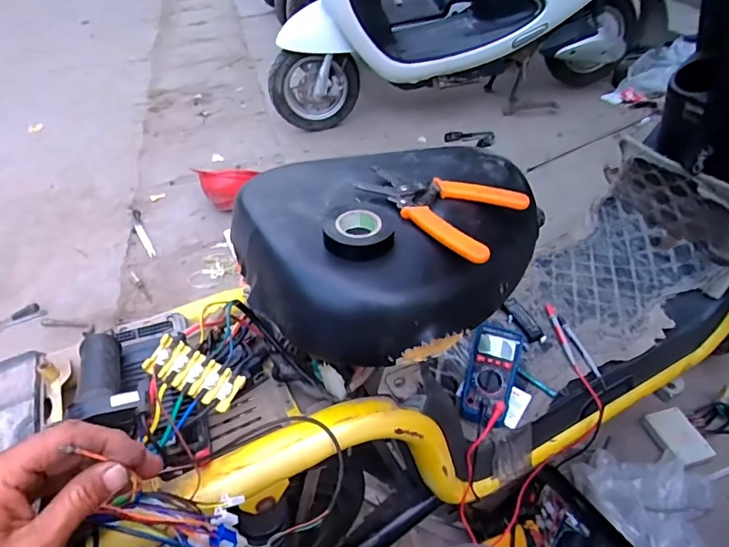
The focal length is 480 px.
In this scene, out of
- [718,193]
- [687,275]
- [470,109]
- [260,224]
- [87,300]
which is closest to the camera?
[260,224]

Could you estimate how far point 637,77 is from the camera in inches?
65.64

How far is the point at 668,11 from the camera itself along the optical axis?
4.882 feet

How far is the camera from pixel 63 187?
1858mm

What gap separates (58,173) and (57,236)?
45.8 centimetres

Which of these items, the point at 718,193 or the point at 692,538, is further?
the point at 692,538

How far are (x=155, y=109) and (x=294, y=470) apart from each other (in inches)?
89.91

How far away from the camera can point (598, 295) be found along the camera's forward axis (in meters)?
0.790

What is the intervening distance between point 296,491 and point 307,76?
1547 millimetres

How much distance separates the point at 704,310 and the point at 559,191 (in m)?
0.581

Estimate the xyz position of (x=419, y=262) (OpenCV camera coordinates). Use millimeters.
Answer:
(47, -10, 406)

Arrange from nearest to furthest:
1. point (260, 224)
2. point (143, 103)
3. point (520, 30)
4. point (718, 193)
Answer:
point (260, 224) → point (718, 193) → point (520, 30) → point (143, 103)

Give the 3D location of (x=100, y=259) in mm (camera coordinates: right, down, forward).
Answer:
(-850, -45, 1538)

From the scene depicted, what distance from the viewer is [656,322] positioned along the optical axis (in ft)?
2.460

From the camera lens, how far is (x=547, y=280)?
2.686 feet

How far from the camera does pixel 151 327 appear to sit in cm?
52.3

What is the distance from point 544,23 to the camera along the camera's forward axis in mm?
1554

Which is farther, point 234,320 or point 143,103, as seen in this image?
point 143,103

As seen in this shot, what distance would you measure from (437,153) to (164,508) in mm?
414

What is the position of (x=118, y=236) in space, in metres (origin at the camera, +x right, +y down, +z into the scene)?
(-0.834, -0.125, 1.616)

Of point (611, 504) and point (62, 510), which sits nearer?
point (62, 510)

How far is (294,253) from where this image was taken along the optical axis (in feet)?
1.335

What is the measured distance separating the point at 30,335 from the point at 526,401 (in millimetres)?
1335
